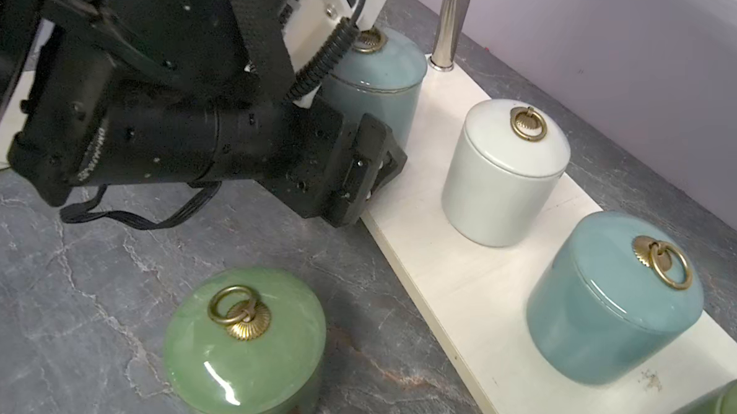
grip width for the blue-grey canister located at (x=615, y=301): 9.7 cm
length of the white canister located at (x=511, y=157): 9.8 cm
the white canister located at (x=511, y=157) physical width: 6.9 cm
depth reading for the white canister located at (x=511, y=157): 26.5 cm
point-to-point distance the blue-grey canister located at (x=615, y=301)–the white canister located at (x=511, y=157): 10.1 cm
